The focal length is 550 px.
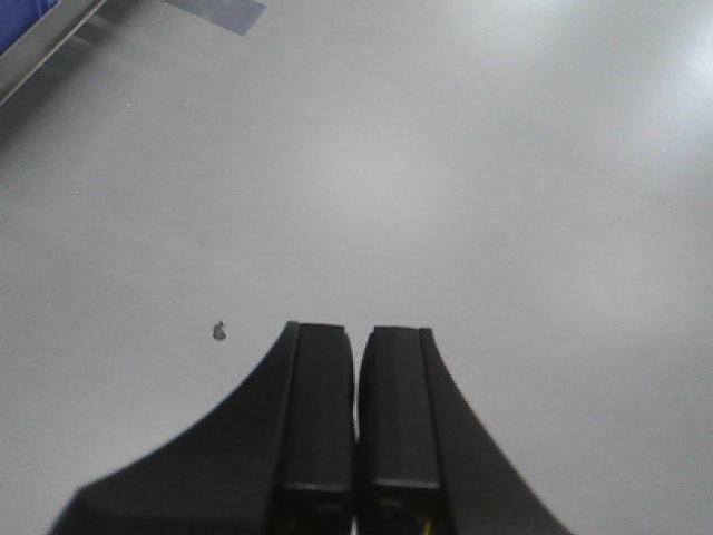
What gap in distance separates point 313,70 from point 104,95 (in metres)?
0.48

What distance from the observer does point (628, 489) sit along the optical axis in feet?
3.10

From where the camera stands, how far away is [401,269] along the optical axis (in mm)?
1188

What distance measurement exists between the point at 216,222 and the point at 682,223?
1.00m

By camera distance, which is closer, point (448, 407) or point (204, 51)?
point (448, 407)

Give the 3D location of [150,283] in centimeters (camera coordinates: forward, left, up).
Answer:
(105.0, 36.7, -7.7)

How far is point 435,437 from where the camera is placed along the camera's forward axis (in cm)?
8.1

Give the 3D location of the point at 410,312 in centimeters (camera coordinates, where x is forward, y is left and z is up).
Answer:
(111.5, -13.6, -14.1)

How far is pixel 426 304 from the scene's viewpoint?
113.0 cm

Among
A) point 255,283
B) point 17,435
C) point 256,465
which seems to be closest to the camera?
point 256,465

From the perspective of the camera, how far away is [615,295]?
1256 mm

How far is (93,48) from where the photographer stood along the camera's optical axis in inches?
47.12

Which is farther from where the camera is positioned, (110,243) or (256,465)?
(110,243)

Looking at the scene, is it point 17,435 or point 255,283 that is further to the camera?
point 255,283

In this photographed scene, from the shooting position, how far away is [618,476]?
97.7 centimetres

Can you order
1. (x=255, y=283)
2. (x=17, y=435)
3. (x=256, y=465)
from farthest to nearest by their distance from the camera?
(x=255, y=283) > (x=17, y=435) > (x=256, y=465)

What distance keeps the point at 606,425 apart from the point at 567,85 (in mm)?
886

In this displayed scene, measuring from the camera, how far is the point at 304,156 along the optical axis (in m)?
1.36

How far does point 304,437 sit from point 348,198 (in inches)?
48.53

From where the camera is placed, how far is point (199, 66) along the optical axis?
1262mm

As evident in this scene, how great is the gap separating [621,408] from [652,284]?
35.9 centimetres

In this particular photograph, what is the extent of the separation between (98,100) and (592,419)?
1.13m

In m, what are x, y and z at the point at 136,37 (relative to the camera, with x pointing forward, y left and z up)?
(1.129, 0.422, 0.419)
